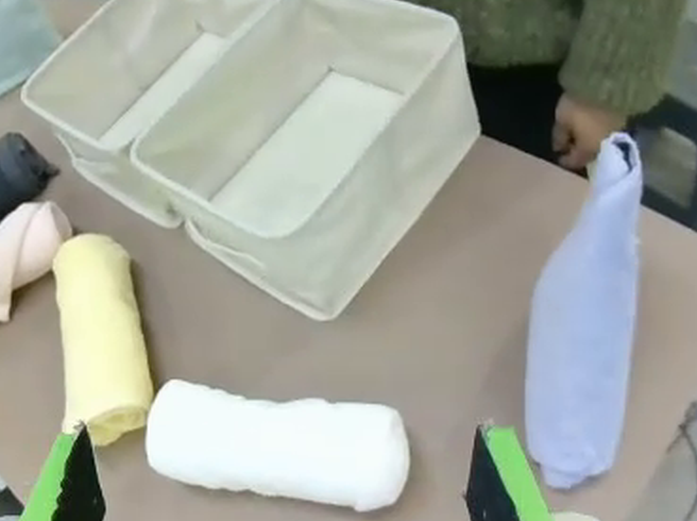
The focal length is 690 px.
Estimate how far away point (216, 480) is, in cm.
54.4
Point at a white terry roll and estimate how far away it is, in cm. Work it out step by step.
Pixel: (312, 450)
Opposite edges: (272, 496), (283, 402)
Size in pixels = sqrt((283 - 272)^2 + (496 - 402)^2) = 95 px
Physical size: about 7.7 cm
Distance from the camera = focal length * physical size / size in pixels = 690 * 7.7 / 95 = 55.9 cm
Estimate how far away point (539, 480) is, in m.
0.508
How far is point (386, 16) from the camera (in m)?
0.657
